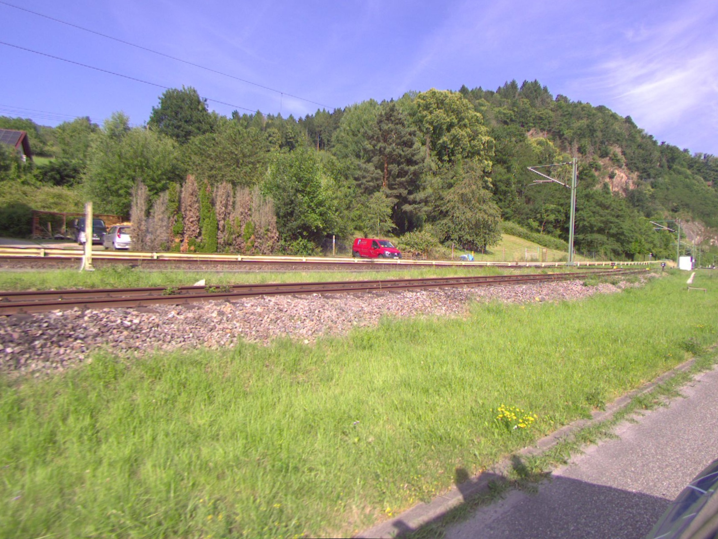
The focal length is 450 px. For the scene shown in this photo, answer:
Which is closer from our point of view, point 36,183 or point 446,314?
point 446,314

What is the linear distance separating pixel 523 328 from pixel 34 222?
38.0m

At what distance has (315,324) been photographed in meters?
7.00

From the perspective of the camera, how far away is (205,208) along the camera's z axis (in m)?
23.7

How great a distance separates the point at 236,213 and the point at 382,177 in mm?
34281

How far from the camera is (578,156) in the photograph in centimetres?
3133

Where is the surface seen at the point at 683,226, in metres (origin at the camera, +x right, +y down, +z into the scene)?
(48.77, -6.21, 68.73)

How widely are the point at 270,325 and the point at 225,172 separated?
38306 mm

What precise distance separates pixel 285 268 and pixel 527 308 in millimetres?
8970

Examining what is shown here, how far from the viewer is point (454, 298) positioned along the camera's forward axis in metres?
10.3

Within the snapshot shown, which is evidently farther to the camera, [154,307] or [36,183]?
[36,183]

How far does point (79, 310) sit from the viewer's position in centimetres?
560

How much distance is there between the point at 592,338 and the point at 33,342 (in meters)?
7.86

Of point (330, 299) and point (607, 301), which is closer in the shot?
point (330, 299)

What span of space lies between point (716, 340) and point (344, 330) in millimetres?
6962

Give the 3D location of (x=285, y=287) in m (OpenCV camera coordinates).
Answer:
(-1.68, 0.39, 10.11)

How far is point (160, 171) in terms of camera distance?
36686 millimetres

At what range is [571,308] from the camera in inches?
471

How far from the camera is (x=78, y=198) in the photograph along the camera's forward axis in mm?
40956

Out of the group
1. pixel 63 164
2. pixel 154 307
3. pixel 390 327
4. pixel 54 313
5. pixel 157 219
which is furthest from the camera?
pixel 63 164

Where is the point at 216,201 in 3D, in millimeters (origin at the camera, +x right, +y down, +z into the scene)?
(-7935, -3605, 24497)

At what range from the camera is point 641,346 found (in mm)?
7287

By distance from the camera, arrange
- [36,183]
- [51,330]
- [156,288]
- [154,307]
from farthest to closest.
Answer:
1. [36,183]
2. [156,288]
3. [154,307]
4. [51,330]
